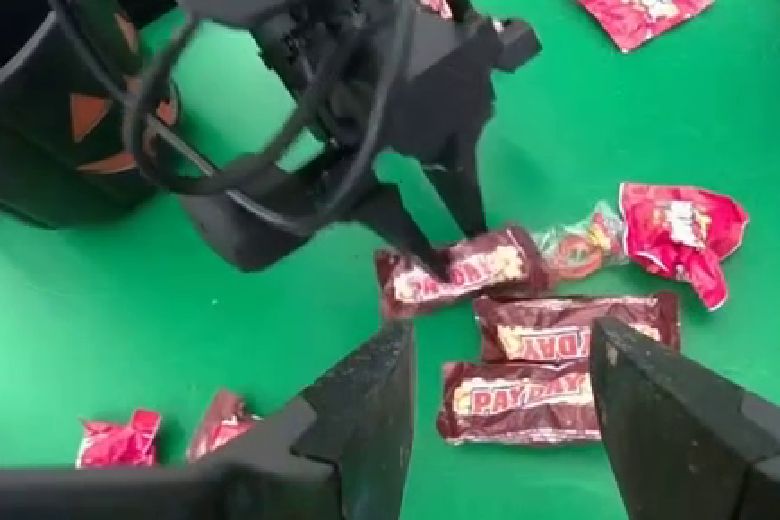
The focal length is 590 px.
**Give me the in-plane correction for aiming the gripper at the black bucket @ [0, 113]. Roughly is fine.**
25 cm left, 1 cm up

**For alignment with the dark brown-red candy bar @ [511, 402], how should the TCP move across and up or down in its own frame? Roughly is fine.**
2 cm right, 11 cm down

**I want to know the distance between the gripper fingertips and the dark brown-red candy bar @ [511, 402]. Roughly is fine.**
18 cm

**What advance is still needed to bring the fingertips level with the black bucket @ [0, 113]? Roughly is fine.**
21 cm

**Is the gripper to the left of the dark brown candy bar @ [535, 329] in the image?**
yes

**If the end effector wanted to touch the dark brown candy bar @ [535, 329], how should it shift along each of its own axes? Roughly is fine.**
3 cm right, 9 cm down, 16 cm forward

